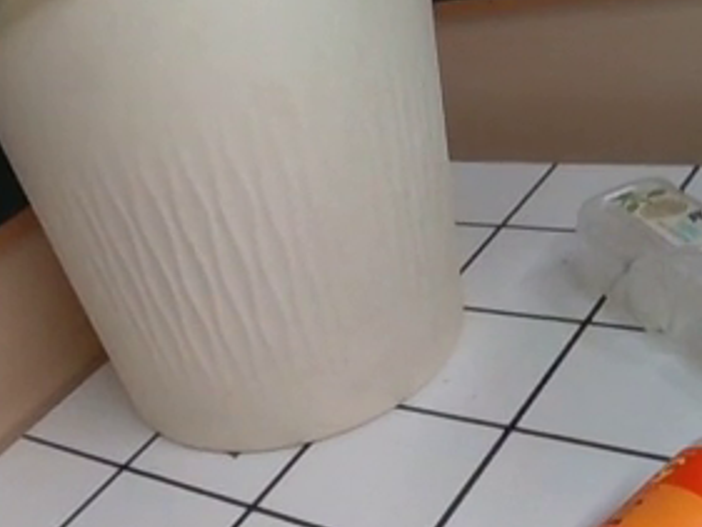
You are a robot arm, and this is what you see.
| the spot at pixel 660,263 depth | 551 mm |
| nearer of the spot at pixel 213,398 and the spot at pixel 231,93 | The spot at pixel 231,93 |
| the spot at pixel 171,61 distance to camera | 433 mm |
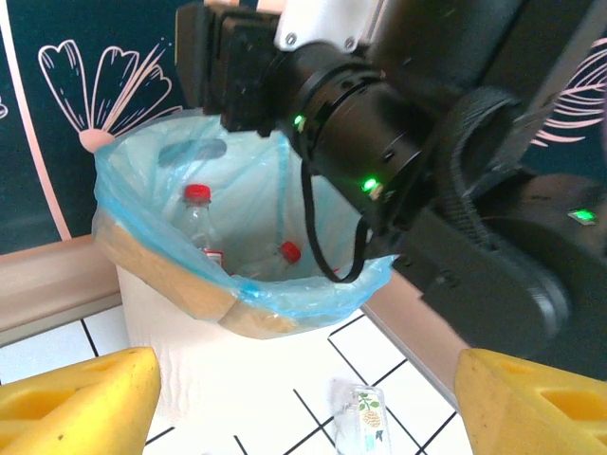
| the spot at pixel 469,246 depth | 121 mm |
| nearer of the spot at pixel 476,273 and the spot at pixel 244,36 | The spot at pixel 476,273 |
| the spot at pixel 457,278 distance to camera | 127 mm |
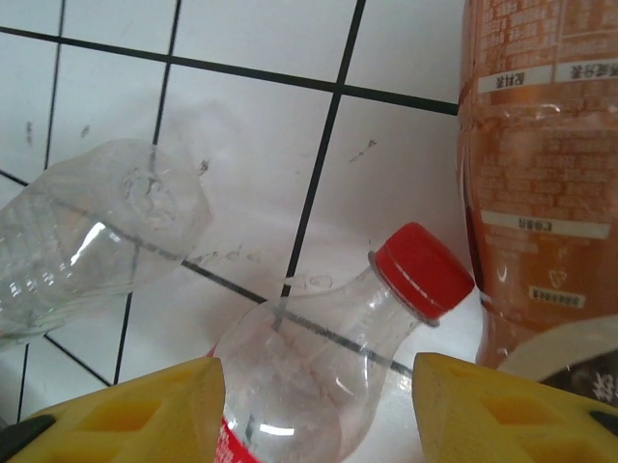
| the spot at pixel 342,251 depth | 160 mm |
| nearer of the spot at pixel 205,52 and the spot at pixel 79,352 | The spot at pixel 205,52 |
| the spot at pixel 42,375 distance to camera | 279 mm |
